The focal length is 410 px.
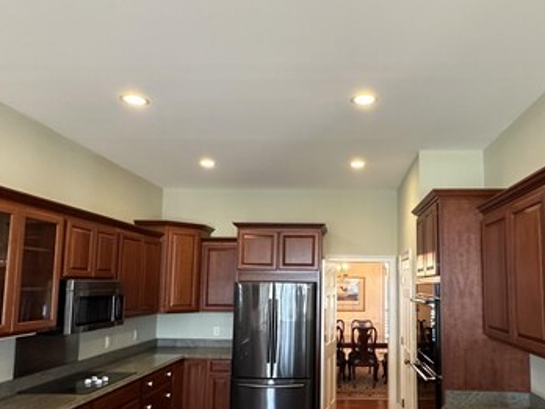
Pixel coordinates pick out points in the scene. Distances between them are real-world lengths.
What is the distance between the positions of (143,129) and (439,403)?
3230mm

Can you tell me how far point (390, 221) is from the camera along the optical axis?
5428mm

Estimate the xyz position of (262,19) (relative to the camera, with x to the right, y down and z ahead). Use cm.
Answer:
(-2, -88, 210)

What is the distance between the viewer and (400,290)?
196 inches

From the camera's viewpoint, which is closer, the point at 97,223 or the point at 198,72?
the point at 198,72

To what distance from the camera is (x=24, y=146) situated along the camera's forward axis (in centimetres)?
359

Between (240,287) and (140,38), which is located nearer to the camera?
(140,38)

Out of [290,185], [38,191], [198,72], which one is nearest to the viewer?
[198,72]

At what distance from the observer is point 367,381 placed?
721 cm

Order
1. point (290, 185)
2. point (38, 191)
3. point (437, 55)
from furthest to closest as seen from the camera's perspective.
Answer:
1. point (290, 185)
2. point (38, 191)
3. point (437, 55)

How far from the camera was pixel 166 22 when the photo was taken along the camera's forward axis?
2.21 meters

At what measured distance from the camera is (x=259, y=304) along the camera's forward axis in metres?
4.60

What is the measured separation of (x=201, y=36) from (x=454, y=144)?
7.77 feet

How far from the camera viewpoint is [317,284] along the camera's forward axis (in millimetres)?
4591

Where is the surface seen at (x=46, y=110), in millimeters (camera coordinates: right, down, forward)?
(-1657, -678, 3473)

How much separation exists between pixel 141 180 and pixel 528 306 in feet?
15.4

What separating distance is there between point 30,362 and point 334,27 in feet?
10.8

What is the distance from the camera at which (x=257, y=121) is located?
336 cm

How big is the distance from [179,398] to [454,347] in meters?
3.46

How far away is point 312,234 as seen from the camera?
15.5 feet

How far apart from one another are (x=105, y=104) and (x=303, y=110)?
1425 mm

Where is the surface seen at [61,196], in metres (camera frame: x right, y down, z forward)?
(-1.83, -0.04, 4.01)

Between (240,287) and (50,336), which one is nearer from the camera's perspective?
(50,336)
